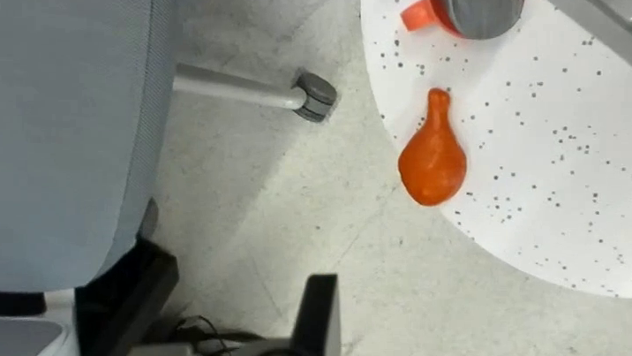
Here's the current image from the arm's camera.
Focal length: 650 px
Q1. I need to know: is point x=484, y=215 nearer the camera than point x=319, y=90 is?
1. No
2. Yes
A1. 2. Yes

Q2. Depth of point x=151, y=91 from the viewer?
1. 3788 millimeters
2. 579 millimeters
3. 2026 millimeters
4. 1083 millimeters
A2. 2. 579 millimeters

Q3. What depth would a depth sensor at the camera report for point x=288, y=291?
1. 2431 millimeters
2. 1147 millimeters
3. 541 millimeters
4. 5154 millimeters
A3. 2. 1147 millimeters

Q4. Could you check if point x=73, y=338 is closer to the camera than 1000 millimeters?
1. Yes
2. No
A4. 1. Yes

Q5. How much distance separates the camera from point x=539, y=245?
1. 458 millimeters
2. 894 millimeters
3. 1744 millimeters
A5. 1. 458 millimeters

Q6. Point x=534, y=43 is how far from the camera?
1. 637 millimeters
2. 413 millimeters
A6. 2. 413 millimeters

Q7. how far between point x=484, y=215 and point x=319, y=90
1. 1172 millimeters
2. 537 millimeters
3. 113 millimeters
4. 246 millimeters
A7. 2. 537 millimeters

